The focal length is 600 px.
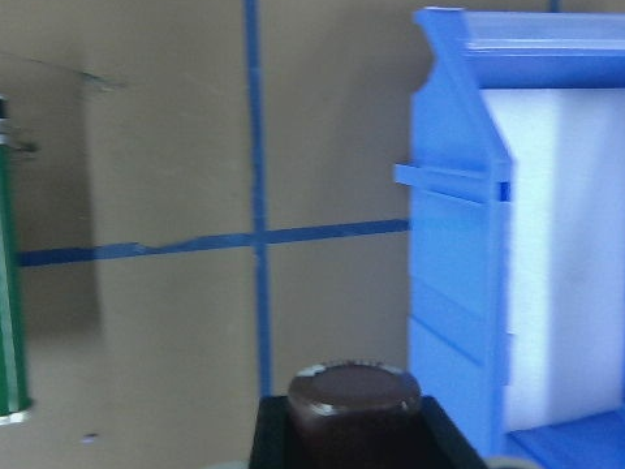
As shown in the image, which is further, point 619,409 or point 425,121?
point 619,409

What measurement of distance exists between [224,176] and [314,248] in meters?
0.08

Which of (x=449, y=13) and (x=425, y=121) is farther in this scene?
(x=425, y=121)

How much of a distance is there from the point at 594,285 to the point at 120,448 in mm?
376

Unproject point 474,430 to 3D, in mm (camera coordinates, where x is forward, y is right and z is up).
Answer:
(374, 99, -120)

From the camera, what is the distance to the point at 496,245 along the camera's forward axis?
0.35 metres

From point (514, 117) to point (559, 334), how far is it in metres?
0.17

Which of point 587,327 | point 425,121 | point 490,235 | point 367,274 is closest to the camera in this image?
point 490,235

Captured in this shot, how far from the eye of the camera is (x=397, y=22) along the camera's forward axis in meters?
0.42

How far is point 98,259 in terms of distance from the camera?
15.54 inches

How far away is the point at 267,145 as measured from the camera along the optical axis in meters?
0.41

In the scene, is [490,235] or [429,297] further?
[429,297]

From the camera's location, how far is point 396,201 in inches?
17.32

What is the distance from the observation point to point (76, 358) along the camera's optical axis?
404mm

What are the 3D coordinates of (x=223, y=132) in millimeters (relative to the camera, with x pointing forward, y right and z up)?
(401, -60, 69)

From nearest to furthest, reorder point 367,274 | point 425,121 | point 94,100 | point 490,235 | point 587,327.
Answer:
point 490,235, point 94,100, point 425,121, point 367,274, point 587,327

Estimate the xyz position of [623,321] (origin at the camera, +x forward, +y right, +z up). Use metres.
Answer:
(0.491, 0.251, -0.070)

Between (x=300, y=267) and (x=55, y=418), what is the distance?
19.3 cm

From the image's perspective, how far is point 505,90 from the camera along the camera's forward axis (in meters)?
0.43

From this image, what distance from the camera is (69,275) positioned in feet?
1.29

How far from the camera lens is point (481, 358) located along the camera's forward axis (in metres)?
0.37

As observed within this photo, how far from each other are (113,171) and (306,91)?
0.456 feet

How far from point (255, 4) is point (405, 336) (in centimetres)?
26.3
